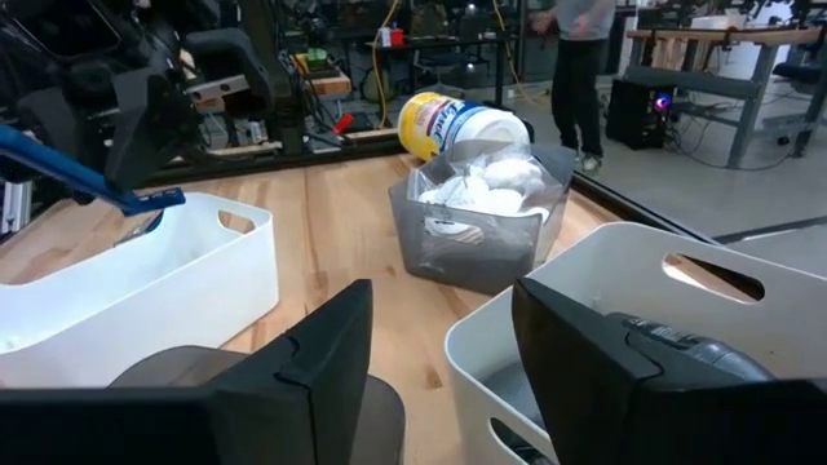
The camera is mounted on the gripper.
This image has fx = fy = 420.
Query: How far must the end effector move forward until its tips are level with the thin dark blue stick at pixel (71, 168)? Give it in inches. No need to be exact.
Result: approximately 4 inches
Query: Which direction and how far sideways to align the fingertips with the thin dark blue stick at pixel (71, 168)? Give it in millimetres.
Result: 175 millimetres left
